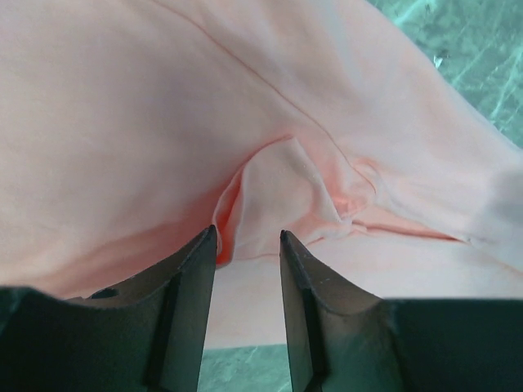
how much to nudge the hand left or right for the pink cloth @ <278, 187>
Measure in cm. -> 1.6 to the right
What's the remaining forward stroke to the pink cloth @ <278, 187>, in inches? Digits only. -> 1.6
